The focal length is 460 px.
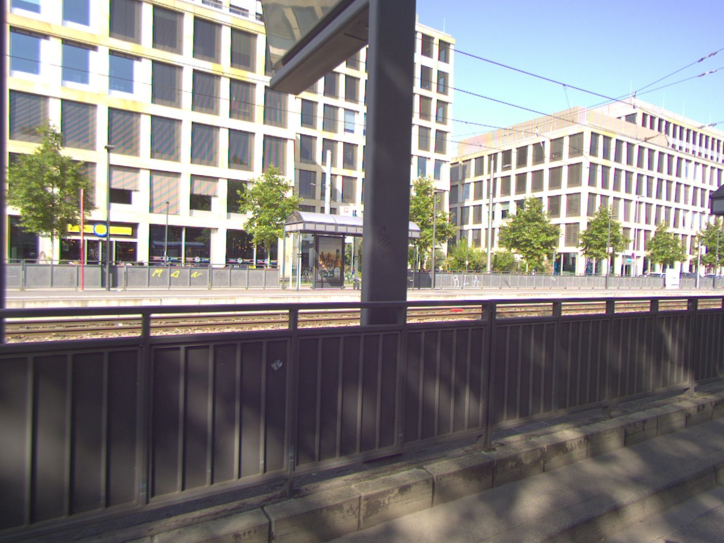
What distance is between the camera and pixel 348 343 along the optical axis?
232 inches

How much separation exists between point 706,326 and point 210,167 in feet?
111

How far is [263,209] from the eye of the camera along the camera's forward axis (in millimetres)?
28731

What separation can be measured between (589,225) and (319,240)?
4085cm

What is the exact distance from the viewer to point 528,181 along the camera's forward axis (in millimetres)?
66489

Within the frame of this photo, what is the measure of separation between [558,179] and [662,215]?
843 inches

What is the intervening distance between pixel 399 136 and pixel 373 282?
86cm

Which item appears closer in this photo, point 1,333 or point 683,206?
point 1,333

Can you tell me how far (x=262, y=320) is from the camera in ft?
35.8

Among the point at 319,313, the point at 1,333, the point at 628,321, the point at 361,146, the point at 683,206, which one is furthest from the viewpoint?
the point at 683,206

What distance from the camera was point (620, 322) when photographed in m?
9.62

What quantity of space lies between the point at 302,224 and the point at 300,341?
11.1 meters

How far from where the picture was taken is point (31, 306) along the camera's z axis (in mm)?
1703

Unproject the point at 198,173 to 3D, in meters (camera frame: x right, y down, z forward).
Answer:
(-12.35, -7.08, 33.86)

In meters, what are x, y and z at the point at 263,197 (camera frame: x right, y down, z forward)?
(-6.29, -4.52, 28.80)

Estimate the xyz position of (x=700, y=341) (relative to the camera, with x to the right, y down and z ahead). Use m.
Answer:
(3.42, 0.68, 4.78)

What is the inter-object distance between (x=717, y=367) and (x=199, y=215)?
3316cm

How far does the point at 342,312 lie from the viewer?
13733mm

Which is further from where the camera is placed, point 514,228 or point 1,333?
point 514,228

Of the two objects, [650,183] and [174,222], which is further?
[650,183]

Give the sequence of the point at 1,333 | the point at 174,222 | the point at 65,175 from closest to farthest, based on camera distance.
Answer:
the point at 1,333 < the point at 65,175 < the point at 174,222

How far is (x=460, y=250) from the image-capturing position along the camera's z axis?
158 ft

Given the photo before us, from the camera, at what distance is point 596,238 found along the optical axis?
49486 millimetres
